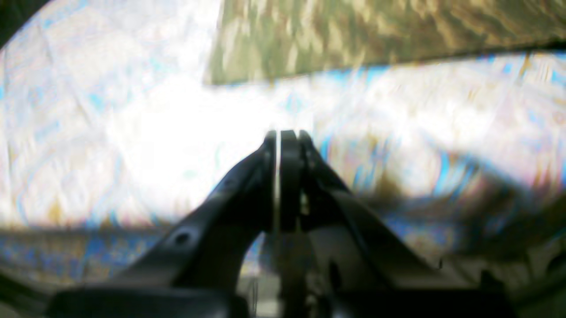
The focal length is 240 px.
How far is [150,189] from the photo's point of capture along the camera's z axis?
188mm

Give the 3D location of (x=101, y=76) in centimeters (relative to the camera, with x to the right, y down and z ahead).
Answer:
(-23.0, -10.5, 29.3)

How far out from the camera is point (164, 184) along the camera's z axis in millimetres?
189

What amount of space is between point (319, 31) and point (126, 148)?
255 mm

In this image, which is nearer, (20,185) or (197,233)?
(197,233)

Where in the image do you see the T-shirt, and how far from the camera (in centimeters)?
[353, 35], 28.7 centimeters

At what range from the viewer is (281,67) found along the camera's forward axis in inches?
10.42

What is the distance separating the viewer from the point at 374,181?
0.18 m

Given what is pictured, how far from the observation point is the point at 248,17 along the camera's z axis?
34.4cm

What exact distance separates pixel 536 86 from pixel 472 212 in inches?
5.42

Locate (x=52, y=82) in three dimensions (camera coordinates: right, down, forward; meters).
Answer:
(-0.290, -0.097, 0.291)

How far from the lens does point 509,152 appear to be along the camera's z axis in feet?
0.56

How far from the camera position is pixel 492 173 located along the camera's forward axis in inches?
6.67

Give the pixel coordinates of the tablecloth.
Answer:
[133,133]

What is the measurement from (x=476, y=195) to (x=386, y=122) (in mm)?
84

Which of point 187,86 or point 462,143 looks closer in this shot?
point 462,143

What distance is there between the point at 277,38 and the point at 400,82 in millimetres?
162

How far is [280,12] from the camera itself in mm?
341
